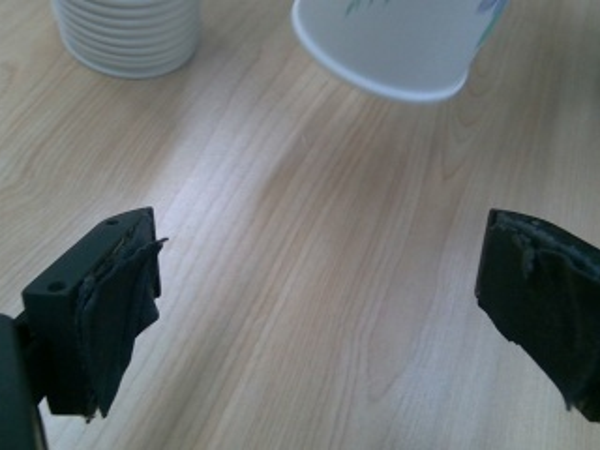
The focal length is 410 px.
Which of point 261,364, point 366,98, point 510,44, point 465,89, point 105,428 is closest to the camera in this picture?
point 105,428

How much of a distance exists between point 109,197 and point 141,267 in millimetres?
116

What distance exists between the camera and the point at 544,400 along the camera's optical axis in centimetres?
19.2

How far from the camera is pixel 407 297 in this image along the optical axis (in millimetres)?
195

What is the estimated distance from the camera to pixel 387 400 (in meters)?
0.172

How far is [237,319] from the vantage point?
169mm

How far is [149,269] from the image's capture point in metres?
0.079

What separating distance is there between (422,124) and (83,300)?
0.226 meters

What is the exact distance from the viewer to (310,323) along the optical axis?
17.7 centimetres

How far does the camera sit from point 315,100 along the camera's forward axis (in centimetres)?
23.2

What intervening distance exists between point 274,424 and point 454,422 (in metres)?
0.078

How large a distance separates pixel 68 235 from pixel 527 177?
252 millimetres

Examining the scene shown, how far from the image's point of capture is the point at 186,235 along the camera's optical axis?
17.8cm

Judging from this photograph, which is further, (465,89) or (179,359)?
(465,89)

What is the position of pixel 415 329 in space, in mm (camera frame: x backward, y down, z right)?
(-189, 48, 52)

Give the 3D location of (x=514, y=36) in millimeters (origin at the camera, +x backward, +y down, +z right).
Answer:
(-313, -142, 161)

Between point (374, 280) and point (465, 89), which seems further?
point (465, 89)

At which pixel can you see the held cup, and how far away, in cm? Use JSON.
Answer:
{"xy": [396, 47], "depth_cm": 14.1}
